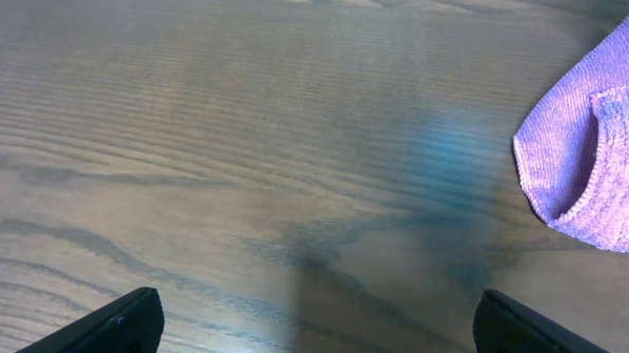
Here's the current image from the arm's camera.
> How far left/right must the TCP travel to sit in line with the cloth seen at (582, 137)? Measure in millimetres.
170mm to the right.
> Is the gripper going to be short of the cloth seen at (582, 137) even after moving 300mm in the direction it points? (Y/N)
N.
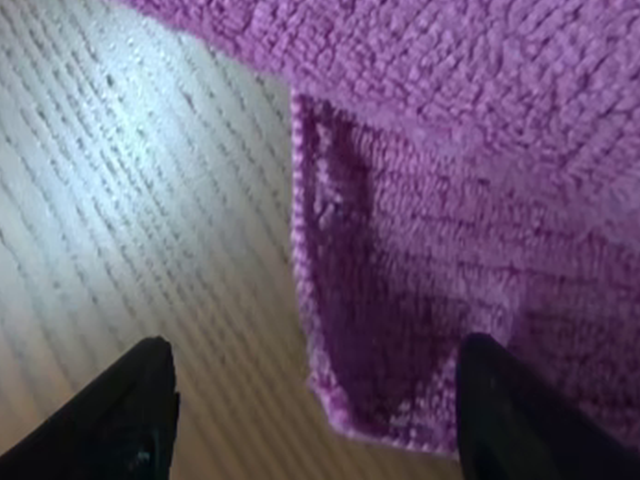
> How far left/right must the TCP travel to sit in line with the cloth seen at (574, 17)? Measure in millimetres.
36mm to the right.
